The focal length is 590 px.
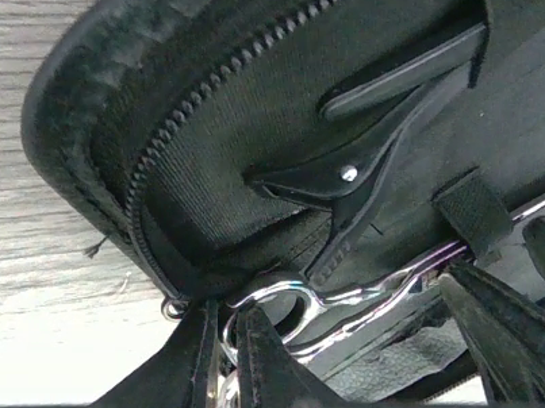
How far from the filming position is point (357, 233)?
147 millimetres

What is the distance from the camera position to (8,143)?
116 millimetres

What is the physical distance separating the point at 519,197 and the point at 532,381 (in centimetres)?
6.5

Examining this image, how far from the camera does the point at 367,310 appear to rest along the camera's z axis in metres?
0.176

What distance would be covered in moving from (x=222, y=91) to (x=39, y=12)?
36mm

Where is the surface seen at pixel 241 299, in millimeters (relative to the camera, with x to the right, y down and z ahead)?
(-8, 24, 142)

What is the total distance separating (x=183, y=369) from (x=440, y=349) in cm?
12.9

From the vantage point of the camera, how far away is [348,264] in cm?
16.3

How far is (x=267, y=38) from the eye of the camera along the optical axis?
0.109m

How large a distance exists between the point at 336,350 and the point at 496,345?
49 mm

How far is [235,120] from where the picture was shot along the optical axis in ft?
0.398

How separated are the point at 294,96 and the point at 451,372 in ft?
0.424

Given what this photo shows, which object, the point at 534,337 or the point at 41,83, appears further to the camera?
the point at 534,337

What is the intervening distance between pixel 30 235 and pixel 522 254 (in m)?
0.152

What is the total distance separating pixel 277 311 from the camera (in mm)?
153

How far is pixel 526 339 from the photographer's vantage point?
0.138m

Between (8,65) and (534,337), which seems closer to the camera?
(8,65)

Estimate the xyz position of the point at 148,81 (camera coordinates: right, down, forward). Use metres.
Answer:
(-0.024, -0.023, 0.112)

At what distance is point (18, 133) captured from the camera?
0.116m

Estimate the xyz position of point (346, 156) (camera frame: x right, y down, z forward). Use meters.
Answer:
(0.016, -0.011, 0.133)

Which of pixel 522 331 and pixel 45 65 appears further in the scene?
pixel 522 331
